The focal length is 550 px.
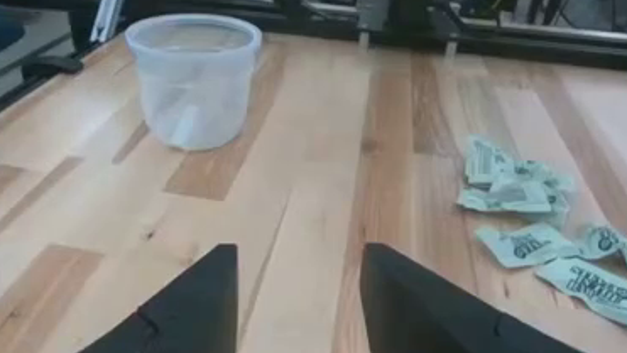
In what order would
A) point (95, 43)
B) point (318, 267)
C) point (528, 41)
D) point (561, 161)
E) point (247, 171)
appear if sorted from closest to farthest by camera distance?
point (318, 267) < point (247, 171) < point (561, 161) < point (95, 43) < point (528, 41)

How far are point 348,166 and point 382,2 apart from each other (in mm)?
365

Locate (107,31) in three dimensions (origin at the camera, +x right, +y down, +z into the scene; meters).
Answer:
(-0.260, -0.183, 0.659)

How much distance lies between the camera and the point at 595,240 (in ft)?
1.247

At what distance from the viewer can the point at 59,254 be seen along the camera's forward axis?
0.315 m

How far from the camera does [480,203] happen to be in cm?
40.1

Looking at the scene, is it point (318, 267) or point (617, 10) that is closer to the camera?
point (318, 267)

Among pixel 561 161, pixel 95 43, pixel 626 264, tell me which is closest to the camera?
pixel 626 264

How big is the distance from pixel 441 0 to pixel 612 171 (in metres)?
0.323

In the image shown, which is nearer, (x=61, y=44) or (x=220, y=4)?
(x=61, y=44)

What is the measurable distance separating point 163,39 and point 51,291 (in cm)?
22.9

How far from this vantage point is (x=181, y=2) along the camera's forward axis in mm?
758

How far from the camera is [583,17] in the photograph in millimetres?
3591

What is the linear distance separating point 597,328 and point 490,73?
40.1 centimetres

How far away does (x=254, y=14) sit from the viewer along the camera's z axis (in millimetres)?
733

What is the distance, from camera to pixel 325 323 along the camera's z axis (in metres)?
0.305

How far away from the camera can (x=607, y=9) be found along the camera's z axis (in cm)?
366.3

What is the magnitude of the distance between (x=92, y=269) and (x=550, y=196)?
0.315m

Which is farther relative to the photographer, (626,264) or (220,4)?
(220,4)

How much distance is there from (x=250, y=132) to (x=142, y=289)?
0.208 m

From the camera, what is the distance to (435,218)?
39.0 cm

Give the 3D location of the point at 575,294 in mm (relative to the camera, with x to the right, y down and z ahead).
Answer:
(151, 69, 339)

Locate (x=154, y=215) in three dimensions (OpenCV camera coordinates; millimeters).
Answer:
(-107, 26, 358)
